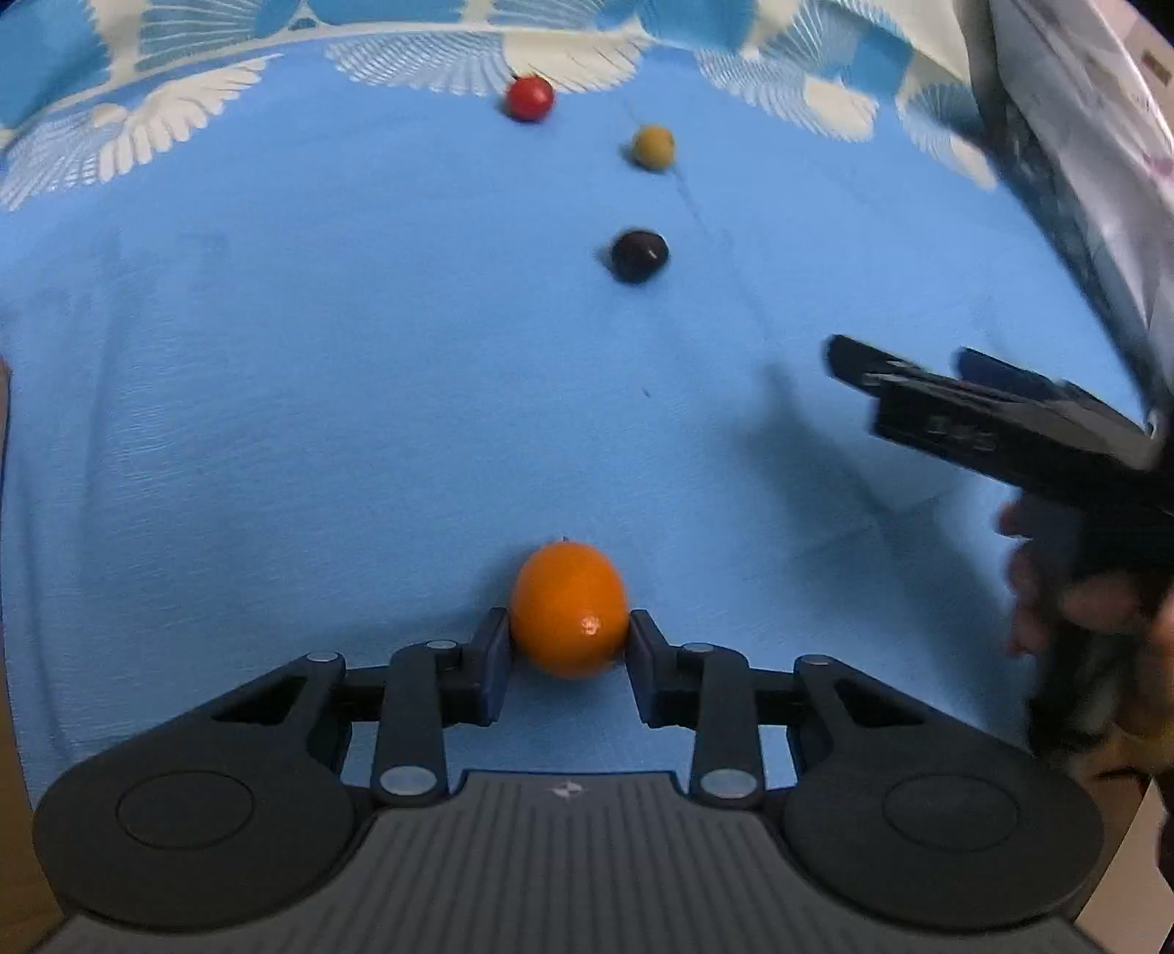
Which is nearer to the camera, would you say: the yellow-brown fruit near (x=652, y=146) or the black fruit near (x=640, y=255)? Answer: It looks like the black fruit is nearer.
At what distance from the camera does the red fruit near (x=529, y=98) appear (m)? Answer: The red fruit near (x=529, y=98) sits about 0.264 m away.
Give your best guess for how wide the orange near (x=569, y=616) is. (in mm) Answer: 32 mm
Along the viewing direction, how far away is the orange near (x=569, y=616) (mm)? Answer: I'd estimate 132 mm.
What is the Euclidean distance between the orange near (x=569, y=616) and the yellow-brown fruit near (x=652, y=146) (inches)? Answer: Best guess: 10.6 in.
